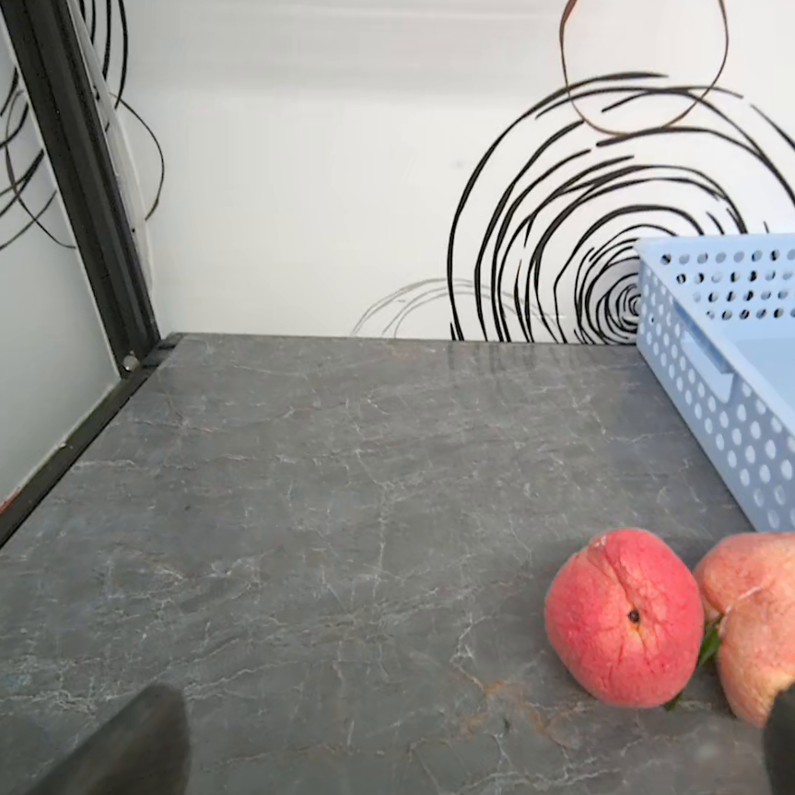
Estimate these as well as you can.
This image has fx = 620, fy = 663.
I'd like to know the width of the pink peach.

6.0 cm

